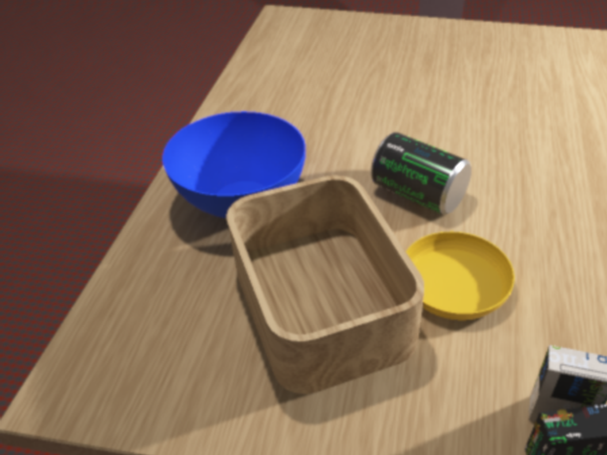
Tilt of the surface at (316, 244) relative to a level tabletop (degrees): 0
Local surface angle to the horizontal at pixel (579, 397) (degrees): 90
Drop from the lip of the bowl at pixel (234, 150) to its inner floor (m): 0.078
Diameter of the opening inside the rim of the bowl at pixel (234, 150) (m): 0.168
